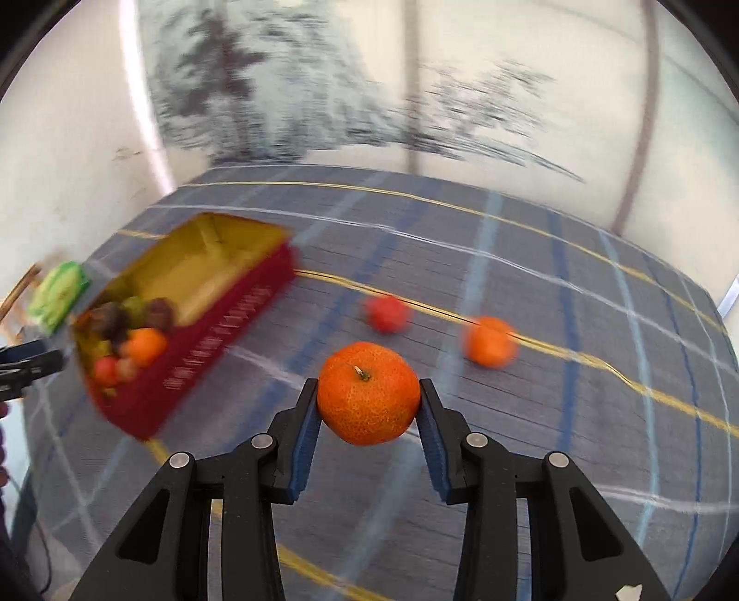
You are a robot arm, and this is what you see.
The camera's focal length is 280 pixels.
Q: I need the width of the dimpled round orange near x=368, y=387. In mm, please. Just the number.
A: 38
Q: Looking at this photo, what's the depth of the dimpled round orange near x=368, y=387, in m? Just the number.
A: 0.096
